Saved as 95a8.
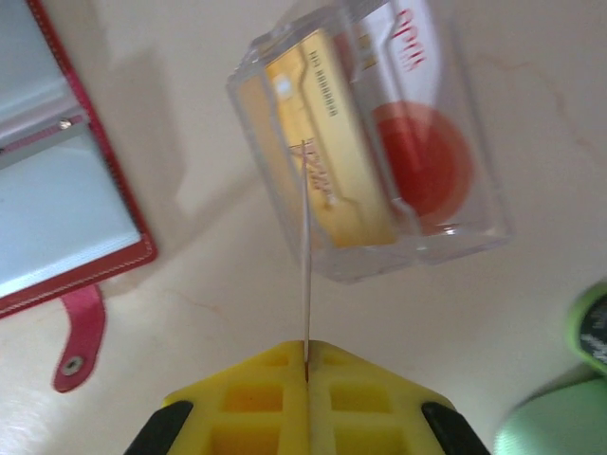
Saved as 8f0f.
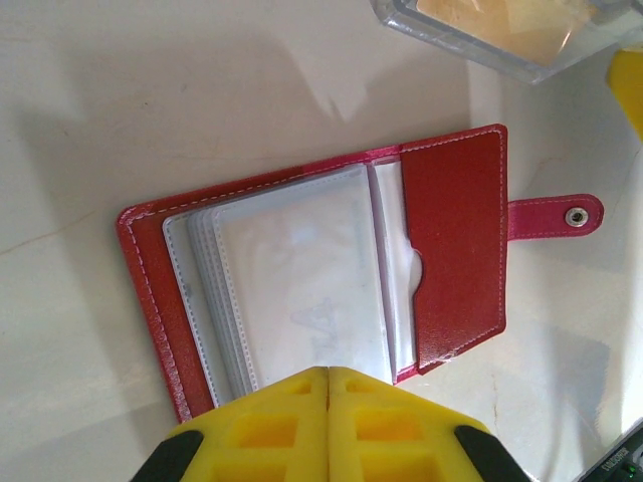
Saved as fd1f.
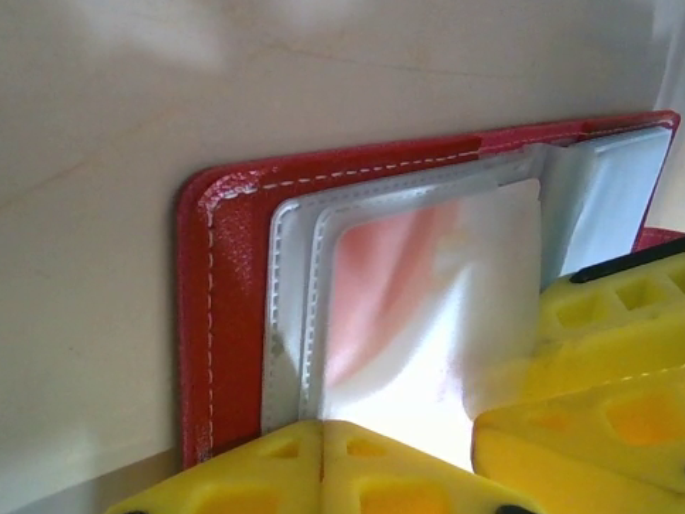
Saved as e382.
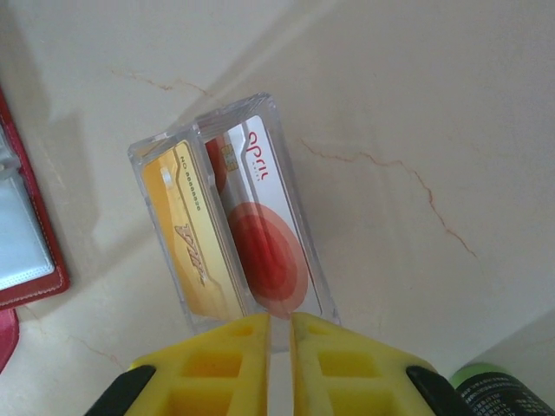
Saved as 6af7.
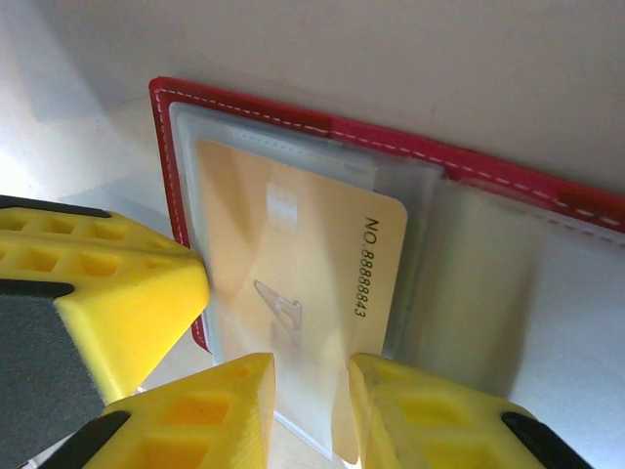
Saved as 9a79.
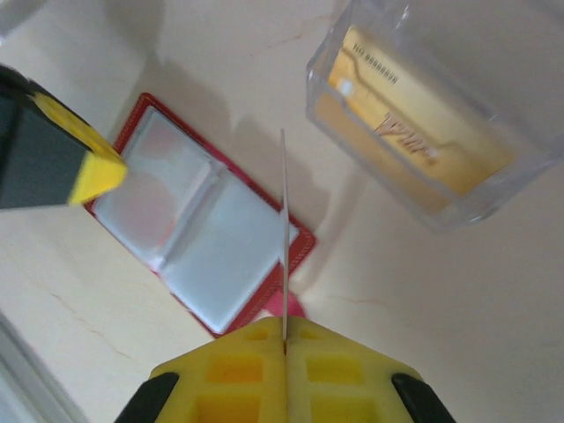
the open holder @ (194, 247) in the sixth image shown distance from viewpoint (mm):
231
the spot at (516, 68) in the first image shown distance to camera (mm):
184
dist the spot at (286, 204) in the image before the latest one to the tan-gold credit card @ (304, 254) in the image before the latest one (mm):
12
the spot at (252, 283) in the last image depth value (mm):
219
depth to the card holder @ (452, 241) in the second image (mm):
171
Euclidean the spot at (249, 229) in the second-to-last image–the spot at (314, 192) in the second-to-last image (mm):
26
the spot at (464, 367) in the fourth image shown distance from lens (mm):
201
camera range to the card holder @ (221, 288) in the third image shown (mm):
68
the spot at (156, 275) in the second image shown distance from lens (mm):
109
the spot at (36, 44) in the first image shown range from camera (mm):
169
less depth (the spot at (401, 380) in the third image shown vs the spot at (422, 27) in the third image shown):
spot at (422, 27) in the third image shown
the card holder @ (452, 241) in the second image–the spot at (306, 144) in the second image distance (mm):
80
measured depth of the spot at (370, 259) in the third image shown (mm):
85
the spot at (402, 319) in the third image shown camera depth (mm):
96
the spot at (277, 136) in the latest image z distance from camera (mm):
213
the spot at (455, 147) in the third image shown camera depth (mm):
95
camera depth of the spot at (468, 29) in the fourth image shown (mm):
184
